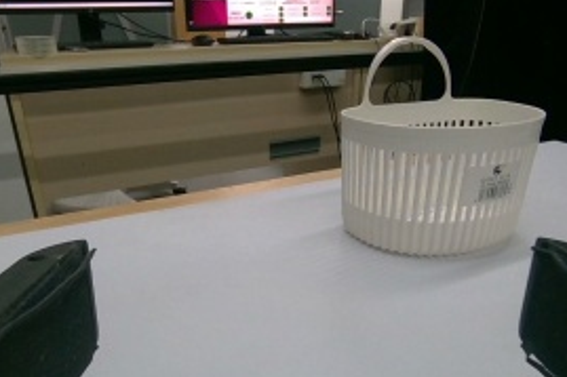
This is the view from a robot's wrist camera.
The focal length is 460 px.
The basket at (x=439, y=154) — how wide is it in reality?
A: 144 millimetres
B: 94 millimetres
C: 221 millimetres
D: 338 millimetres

A

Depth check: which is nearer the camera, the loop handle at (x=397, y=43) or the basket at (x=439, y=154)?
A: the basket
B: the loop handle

A

